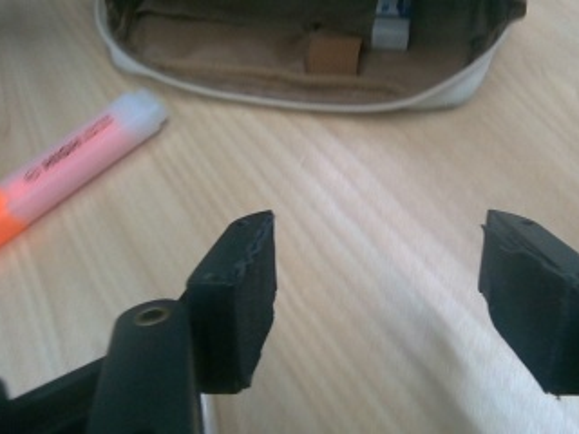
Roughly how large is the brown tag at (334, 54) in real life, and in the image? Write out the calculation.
Actual span ~ 2.5 cm
Endpoints: (308, 53), (359, 56)
Span in the image = sqrt((359 - 308)**2 + (56 - 53)**2) = 51 px
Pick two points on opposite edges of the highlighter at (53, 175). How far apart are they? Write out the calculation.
Actual span ~ 2.3 cm
Endpoints: (39, 155), (68, 196)
Span in the image = sqrt((68 - 39)**2 + (196 - 155)**2) = 50 px
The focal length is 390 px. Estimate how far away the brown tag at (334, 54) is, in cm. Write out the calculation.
Distance = focal length * actual span / span in the image = 390 * 2.5 / 51 = 19.1 cm
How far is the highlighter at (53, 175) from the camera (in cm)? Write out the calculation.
Distance = focal length * actual span / span in the image = 390 * 2.3 / 50 = 17.9 cm
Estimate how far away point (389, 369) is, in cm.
13.8
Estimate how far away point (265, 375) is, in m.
0.141
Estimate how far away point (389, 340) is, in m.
0.143
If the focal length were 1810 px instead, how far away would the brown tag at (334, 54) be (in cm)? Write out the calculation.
Distance = focal length * actual span / span in the image = 1810 * 2.5 / 51 = 88.7 cm
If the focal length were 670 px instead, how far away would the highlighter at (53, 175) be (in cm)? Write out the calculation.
Distance = focal length * actual span / span in the image = 670 * 2.3 / 50 = 30.8 cm
